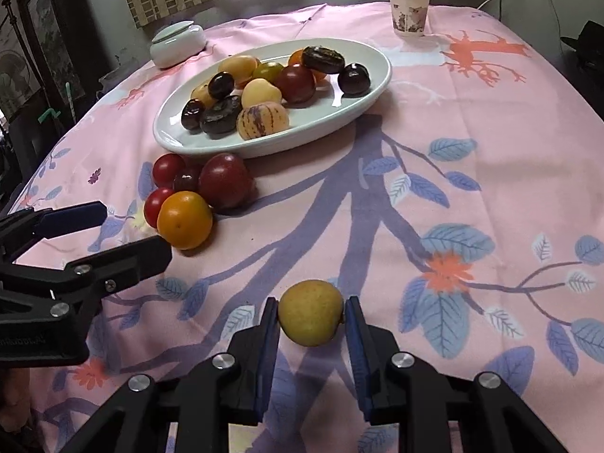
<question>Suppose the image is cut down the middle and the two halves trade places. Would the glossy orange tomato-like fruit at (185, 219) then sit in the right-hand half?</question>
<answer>Yes</answer>
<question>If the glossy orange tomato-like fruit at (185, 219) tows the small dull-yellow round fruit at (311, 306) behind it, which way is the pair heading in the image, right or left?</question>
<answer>Left</answer>
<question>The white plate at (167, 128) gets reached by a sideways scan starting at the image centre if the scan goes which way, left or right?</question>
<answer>Left</answer>
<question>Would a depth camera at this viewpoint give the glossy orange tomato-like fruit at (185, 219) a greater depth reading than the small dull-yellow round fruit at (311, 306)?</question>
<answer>Yes</answer>
